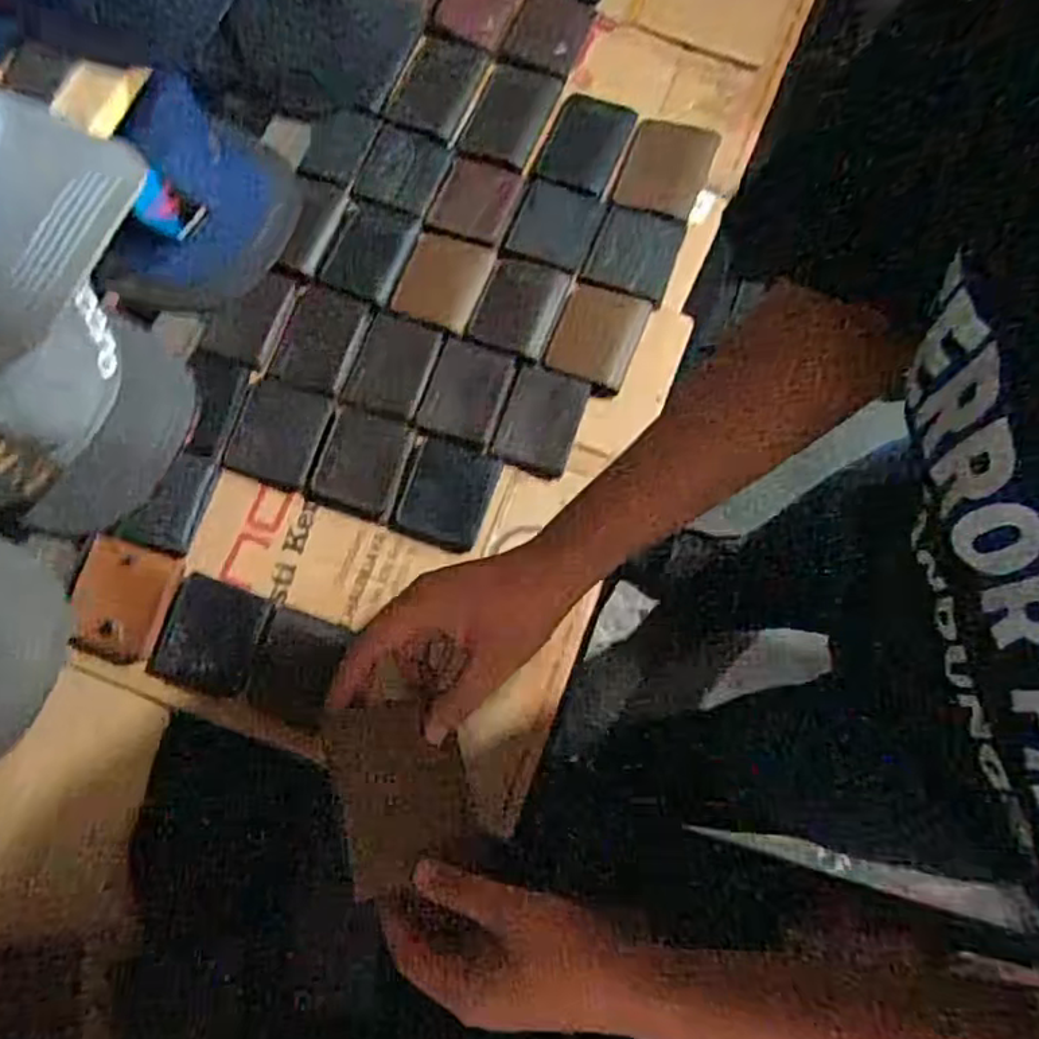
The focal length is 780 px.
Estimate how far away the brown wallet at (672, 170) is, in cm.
94.3
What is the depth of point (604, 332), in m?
0.885
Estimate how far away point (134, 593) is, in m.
0.795
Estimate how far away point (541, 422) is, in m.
0.860
